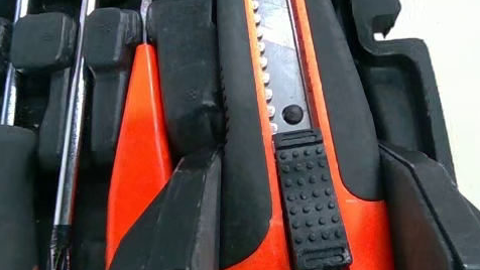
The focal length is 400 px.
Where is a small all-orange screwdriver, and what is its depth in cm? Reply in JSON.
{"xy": [142, 167], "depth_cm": 9.4}
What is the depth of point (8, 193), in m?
0.094
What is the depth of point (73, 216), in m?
0.097
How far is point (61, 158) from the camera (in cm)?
10.0
